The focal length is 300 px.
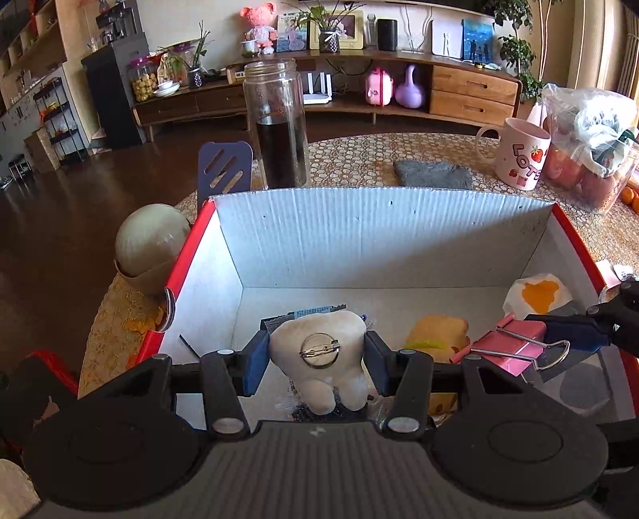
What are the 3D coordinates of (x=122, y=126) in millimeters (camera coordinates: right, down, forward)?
(-1506, -1083, 1781)

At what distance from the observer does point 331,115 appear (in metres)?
1.751

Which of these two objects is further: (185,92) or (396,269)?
(185,92)

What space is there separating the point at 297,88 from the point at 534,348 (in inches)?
12.69

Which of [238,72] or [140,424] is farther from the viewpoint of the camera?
[238,72]

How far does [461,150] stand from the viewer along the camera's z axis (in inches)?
17.96

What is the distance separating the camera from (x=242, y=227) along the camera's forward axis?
0.226 meters

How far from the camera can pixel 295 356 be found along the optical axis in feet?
0.446

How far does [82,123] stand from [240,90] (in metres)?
1.610

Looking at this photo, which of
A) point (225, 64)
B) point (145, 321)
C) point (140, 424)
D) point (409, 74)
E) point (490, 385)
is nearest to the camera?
point (140, 424)

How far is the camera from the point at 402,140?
1.584ft

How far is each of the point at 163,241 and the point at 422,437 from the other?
0.255 m

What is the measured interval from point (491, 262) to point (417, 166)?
0.217m

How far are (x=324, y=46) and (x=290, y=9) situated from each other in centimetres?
39.7

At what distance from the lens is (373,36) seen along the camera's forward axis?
1.383 metres

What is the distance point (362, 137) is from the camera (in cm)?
49.5

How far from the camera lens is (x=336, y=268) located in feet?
0.829

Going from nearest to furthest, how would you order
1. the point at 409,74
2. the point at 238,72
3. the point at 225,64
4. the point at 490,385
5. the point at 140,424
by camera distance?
the point at 140,424, the point at 490,385, the point at 409,74, the point at 238,72, the point at 225,64

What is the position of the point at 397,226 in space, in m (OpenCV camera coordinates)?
(0.060, -0.029, 0.216)

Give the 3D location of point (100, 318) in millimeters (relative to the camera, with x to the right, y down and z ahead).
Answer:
(-245, 60, 271)

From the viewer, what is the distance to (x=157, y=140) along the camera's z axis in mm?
1915

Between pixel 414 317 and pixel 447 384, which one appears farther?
pixel 414 317

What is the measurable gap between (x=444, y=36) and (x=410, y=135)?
4.917ft
